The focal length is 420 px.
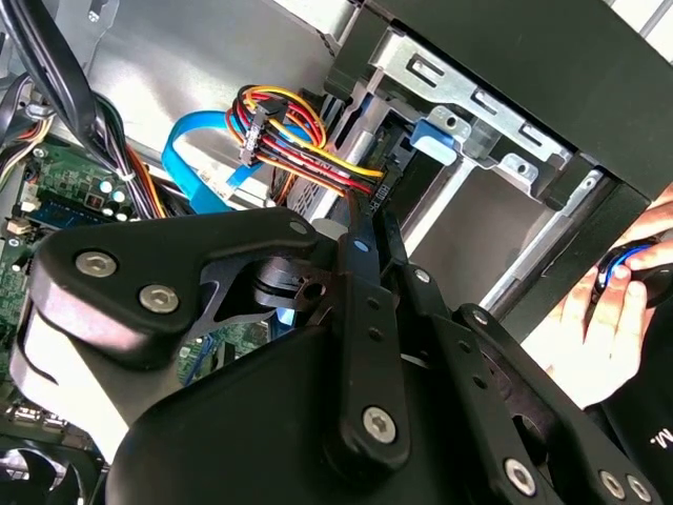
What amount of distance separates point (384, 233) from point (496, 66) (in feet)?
0.207

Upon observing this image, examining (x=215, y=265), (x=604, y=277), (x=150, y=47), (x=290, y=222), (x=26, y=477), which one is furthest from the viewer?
(x=604, y=277)

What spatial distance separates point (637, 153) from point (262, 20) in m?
0.222

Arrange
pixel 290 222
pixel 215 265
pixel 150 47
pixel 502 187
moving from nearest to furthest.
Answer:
pixel 215 265
pixel 290 222
pixel 502 187
pixel 150 47

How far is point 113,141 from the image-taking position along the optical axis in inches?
8.33

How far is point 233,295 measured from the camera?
112mm

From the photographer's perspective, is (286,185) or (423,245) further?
(423,245)

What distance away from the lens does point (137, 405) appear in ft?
0.217

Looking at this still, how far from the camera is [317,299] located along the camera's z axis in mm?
121

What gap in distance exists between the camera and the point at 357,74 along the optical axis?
12.4cm

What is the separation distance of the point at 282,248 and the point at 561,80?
0.101 meters

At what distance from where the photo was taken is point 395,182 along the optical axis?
6.22 inches

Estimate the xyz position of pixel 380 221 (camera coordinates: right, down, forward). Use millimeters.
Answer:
(17, -10, 157)

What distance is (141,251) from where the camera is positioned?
0.079 meters

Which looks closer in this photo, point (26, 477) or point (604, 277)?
point (26, 477)

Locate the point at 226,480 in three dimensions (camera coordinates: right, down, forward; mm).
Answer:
(-15, 31, 56)

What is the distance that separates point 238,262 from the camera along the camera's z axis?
97 millimetres

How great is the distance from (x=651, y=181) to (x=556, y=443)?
0.367ft

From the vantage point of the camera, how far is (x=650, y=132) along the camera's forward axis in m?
0.141

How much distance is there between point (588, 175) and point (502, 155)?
0.106ft

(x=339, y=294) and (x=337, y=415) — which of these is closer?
(x=337, y=415)

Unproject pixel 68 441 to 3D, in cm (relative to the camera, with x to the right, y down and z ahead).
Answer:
(-21.6, 15.6, 33.4)

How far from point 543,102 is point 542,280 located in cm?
7.1
